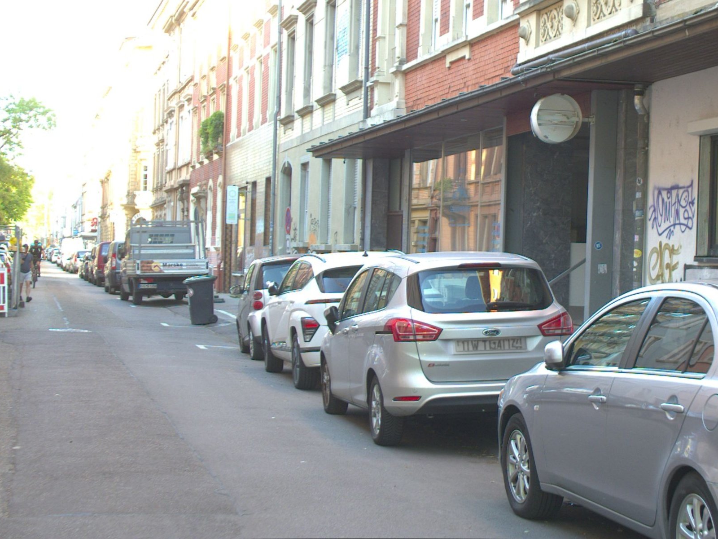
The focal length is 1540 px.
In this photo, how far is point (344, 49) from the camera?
36.9 meters

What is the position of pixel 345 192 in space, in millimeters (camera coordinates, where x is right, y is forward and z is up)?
(-301, 35458, 1778)

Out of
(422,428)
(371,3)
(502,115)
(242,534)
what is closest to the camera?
(242,534)

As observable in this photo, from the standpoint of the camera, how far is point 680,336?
7.58 metres

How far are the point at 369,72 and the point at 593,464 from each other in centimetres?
2623

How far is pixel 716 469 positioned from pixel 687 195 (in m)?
10.3

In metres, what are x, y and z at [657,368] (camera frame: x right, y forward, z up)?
(1.46, 7.54, -0.49)

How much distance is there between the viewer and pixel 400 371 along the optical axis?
12.4 meters

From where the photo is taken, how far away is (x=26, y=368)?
64.3ft

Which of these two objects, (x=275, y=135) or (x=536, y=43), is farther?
(x=275, y=135)

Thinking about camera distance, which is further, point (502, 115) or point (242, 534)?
point (502, 115)

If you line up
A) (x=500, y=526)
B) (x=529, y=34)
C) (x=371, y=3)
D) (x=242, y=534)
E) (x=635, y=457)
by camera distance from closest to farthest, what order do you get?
(x=635, y=457) → (x=242, y=534) → (x=500, y=526) → (x=529, y=34) → (x=371, y=3)

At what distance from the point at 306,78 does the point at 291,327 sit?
22675 millimetres

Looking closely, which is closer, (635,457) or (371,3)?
(635,457)

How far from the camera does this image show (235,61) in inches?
2252

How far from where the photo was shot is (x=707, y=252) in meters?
16.0

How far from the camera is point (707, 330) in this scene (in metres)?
7.19

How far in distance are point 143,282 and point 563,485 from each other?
38331 mm

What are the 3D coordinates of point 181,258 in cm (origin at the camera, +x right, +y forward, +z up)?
(-507, 4387, 31)

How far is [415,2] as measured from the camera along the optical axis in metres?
28.9

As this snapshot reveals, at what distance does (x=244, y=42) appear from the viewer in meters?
55.3

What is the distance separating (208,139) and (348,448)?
180ft

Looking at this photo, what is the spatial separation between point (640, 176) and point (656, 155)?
45cm
